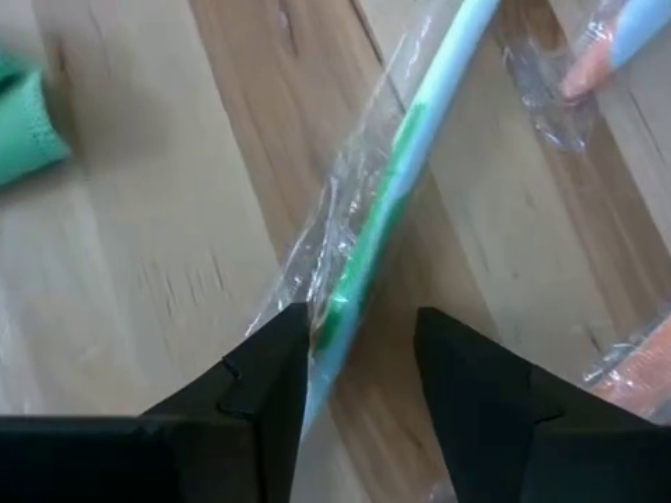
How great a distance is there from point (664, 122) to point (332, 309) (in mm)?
89

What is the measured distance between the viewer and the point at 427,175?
0.362 feet

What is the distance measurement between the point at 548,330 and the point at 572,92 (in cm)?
5.6

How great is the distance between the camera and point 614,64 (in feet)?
0.347

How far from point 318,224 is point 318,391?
0.040 metres

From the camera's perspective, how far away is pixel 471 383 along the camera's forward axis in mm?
76

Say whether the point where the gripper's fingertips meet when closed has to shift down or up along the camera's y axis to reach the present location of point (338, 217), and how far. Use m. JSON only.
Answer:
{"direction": "up", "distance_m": 0.028}

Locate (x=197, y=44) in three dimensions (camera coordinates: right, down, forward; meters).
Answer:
(-0.037, -0.056, 0.122)

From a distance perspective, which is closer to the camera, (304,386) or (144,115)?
(304,386)

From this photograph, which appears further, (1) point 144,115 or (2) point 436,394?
(1) point 144,115

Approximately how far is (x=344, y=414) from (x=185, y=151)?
78mm

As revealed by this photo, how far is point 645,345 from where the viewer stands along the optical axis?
10.0 centimetres

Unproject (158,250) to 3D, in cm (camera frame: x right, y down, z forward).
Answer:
(-4.6, 0.0, 11.6)

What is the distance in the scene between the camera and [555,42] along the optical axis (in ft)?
0.362

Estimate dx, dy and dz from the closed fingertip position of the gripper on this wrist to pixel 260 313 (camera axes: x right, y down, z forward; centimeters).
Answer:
(-2.6, -0.5, 0.2)

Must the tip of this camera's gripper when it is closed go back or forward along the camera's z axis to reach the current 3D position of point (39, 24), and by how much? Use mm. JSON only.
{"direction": "forward", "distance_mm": 18}

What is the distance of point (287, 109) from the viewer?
0.117m

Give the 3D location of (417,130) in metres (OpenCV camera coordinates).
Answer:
(0.019, -0.028, 0.107)

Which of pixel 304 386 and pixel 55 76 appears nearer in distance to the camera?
pixel 304 386

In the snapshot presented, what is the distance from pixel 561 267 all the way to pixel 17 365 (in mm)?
140

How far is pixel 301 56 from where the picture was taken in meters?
0.118

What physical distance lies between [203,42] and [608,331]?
12.4 centimetres

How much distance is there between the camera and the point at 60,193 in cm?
12.1

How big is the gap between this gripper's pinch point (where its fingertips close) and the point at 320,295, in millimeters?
15

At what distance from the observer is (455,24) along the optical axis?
0.109 metres
